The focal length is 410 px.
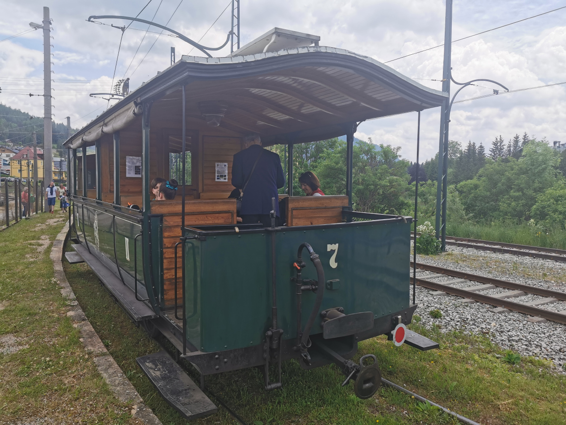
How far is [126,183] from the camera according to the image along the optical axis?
21.6 feet

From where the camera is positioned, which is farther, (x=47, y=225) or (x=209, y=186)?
(x=47, y=225)

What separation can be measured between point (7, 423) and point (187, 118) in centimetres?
423

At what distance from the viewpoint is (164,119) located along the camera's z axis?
605cm

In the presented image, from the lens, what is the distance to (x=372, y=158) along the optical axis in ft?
61.9

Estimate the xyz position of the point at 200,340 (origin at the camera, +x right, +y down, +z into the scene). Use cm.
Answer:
(-58, 91, 290)

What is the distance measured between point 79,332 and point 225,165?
11.3 ft

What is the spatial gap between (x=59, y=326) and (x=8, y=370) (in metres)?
1.15

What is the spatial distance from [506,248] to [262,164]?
9456mm

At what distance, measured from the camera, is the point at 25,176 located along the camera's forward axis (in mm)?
69625

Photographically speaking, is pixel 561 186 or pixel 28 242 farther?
pixel 561 186

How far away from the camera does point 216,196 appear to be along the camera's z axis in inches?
278

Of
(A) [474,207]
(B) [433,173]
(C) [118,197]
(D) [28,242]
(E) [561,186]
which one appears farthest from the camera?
(B) [433,173]

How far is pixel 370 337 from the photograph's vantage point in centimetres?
372

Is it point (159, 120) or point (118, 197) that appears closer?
point (118, 197)

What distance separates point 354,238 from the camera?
11.6ft

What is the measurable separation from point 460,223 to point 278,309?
1548 centimetres

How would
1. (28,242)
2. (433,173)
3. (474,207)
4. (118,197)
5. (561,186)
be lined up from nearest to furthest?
(118,197) < (28,242) < (561,186) < (474,207) < (433,173)

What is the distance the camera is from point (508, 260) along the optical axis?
9547mm

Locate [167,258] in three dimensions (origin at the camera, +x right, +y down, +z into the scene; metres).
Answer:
(-1.04, 0.41, 3.70)

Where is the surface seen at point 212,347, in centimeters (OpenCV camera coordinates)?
(-50, 96, 293)

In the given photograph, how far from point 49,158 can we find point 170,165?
18.3m

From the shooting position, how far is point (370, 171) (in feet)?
60.1
